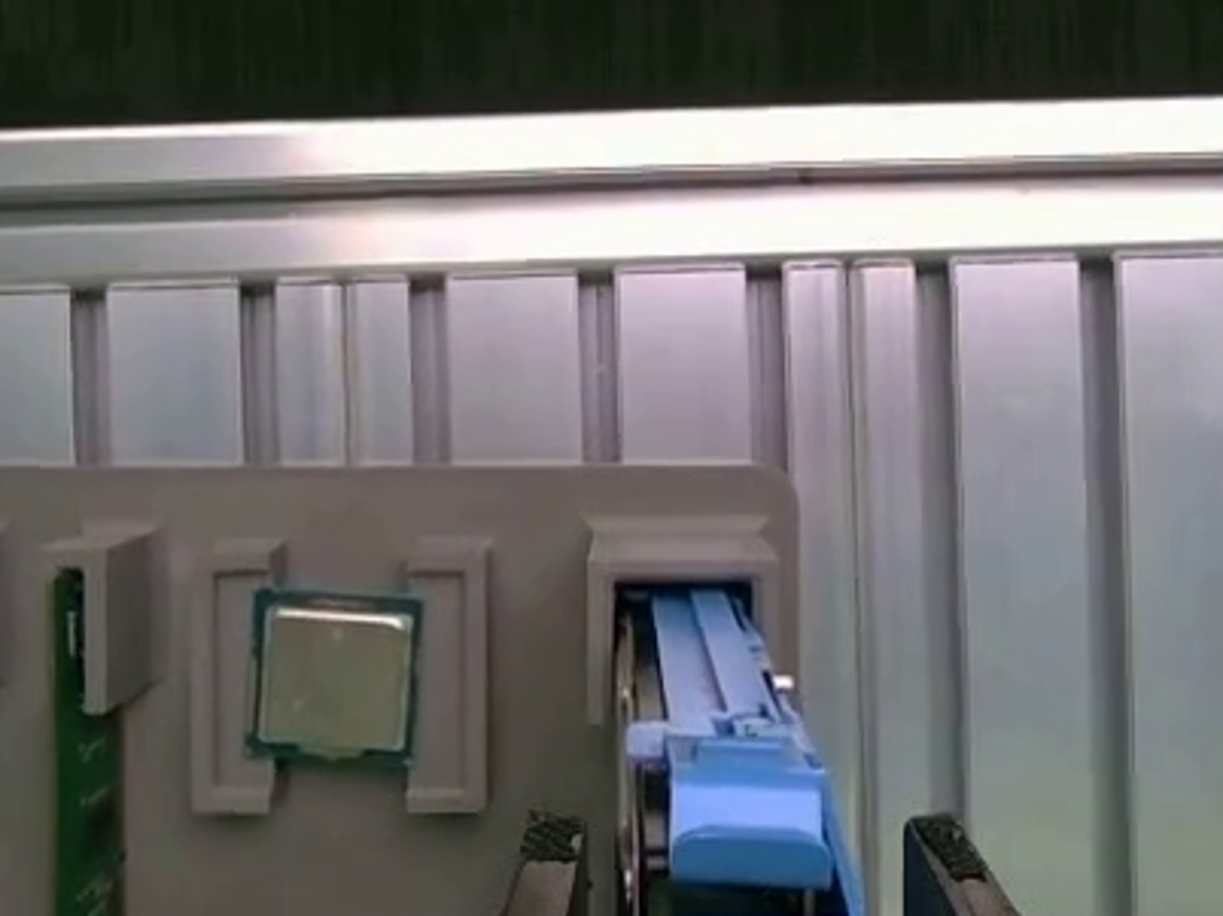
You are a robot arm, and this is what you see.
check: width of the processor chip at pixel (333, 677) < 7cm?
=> Yep
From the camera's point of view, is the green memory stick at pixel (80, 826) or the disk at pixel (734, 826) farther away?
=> green memory stick
